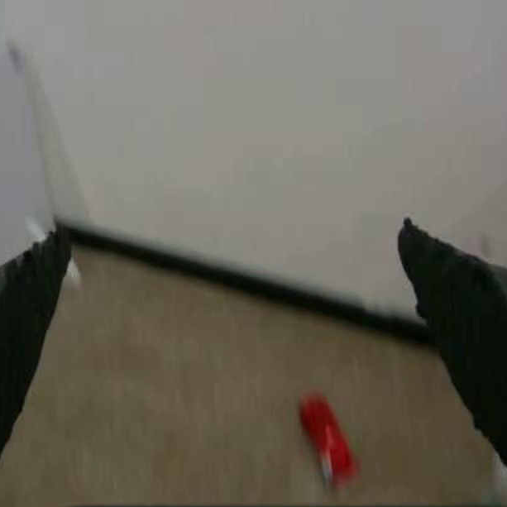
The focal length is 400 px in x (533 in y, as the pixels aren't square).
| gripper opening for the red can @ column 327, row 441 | 5.5 centimeters. |
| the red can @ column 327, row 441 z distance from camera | 65.5 centimeters. |
